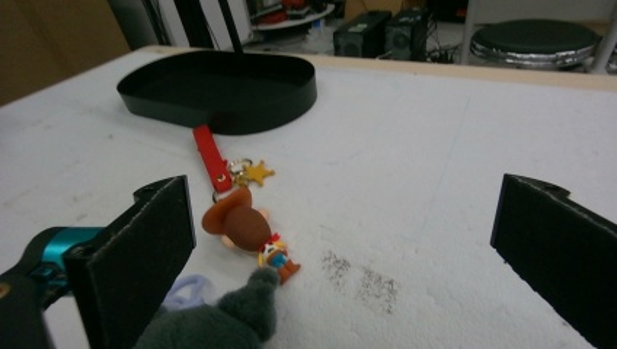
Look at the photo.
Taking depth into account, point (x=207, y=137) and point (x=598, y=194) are 31.4 centimetres apart.
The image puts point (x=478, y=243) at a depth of 19.0 centimetres.
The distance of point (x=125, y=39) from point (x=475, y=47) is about 178.8 centimetres.
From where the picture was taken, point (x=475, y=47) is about 99.1 centimetres away.
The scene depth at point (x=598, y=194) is 20.5 centimetres.
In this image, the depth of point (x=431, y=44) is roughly 199.8 centimetres.
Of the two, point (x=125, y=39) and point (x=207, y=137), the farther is point (x=125, y=39).
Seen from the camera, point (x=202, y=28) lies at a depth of 119.7 centimetres.
